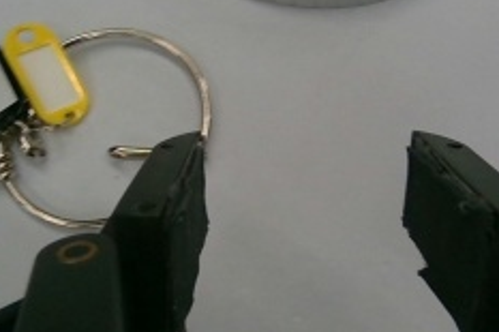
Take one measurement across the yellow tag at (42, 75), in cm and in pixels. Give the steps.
Physical size ≈ 2.1 cm
Opposite edges: (23, 87), (70, 60)
Apparent size = √((70 − 23)² + (87 − 60)²) = 54 px
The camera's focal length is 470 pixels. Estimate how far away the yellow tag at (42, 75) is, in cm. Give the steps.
Distance = focal length × physical size / apparent size = 470 × 2.1 / 54 = 18.3 cm
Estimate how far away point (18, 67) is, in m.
0.192
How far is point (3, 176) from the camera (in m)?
0.184
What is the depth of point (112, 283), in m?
0.060
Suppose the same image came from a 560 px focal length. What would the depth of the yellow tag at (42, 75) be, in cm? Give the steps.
Distance = focal length × physical size / apparent size = 560 × 2.1 / 54 = 21.8 cm
